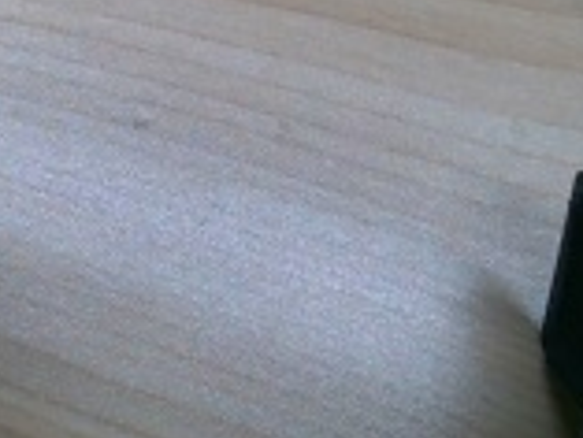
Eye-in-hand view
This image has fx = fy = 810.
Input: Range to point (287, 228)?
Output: About 10.8cm
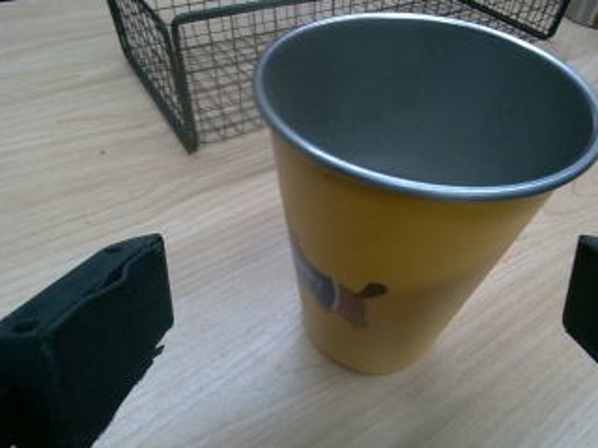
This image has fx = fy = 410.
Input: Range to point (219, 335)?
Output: About 17.7cm
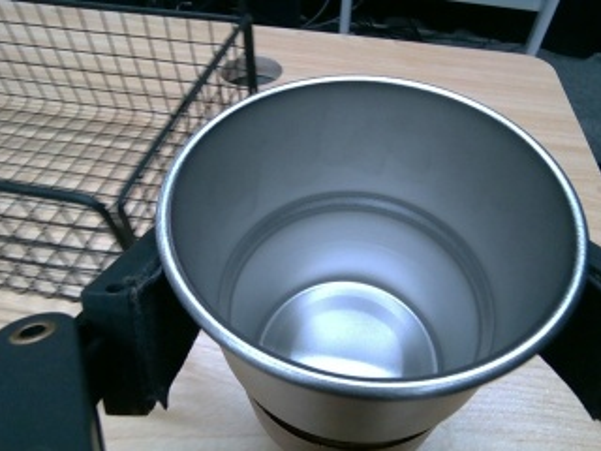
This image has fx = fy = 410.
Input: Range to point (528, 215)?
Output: About 7.8cm
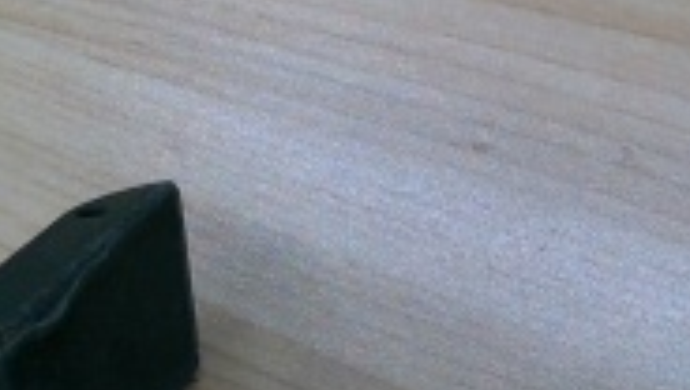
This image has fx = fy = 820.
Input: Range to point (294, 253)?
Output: About 10.8cm
